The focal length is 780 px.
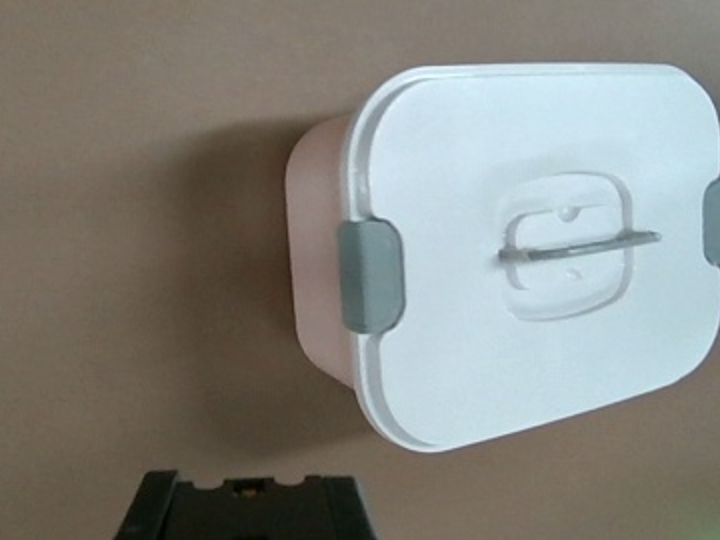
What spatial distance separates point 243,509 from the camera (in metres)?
0.140

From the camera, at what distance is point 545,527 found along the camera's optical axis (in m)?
0.762

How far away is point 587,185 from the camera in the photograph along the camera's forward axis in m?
0.536

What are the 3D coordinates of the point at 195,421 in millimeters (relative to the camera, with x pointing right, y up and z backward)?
(-122, -111, -564)

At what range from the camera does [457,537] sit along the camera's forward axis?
2.317 ft

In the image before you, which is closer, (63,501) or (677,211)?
(63,501)

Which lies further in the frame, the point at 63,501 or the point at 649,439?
the point at 649,439

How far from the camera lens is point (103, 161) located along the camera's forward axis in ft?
1.678

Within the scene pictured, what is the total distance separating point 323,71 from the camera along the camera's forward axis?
1.936 ft

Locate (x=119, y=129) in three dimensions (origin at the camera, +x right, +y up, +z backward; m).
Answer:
(-0.165, 0.096, -0.515)

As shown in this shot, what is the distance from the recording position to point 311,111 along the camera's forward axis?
0.588 metres

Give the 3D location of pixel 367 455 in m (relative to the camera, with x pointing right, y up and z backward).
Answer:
(0.005, -0.153, -0.647)

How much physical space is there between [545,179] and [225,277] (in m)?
0.234

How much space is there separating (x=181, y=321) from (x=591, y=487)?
464 millimetres

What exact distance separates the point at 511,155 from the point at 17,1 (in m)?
0.329

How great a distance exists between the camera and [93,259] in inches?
20.24

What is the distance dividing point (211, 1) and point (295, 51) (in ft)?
0.239

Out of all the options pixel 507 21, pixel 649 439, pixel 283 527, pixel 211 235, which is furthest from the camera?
pixel 649 439

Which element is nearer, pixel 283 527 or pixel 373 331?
pixel 283 527

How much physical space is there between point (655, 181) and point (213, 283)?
0.326 m

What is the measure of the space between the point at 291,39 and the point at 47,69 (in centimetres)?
18.0

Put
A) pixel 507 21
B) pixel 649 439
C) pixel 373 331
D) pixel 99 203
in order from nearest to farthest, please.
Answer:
pixel 373 331
pixel 99 203
pixel 507 21
pixel 649 439

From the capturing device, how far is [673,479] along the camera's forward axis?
854mm
